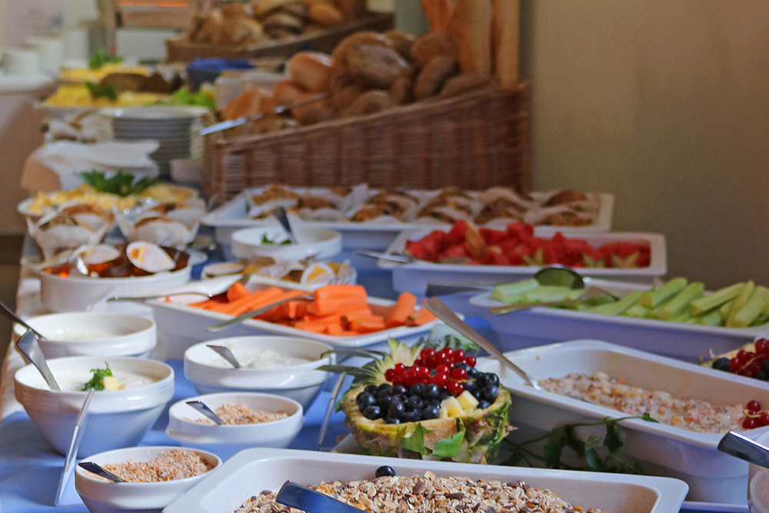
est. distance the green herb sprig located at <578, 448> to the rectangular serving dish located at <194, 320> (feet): 1.5
